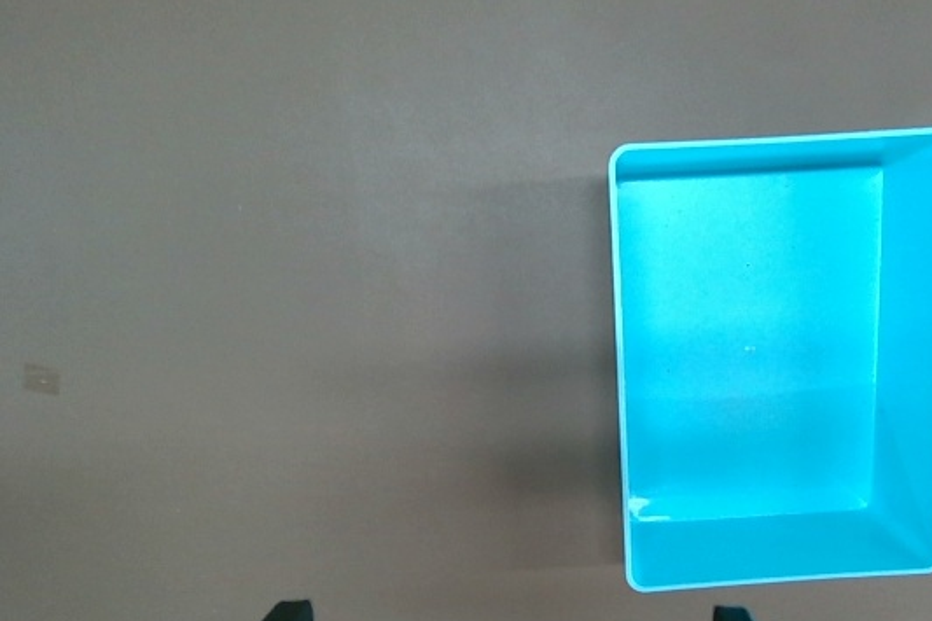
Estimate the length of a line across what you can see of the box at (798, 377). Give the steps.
Physical size ≈ 31.8 cm
Edges: (789, 139), (807, 580)
Size in pixels = √((807 - 789)² + (580 - 139)²) = 441 px
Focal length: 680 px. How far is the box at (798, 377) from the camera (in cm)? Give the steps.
Depth = focal length × physical size / size in pixels = 680 × 31.8 / 441 = 49.0 cm
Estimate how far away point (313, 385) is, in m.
0.57
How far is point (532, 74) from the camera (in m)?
0.53
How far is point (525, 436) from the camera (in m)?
0.58
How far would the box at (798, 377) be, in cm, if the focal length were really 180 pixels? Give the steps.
Depth = focal length × physical size / size in pixels = 180 × 31.8 / 441 = 13.0 cm
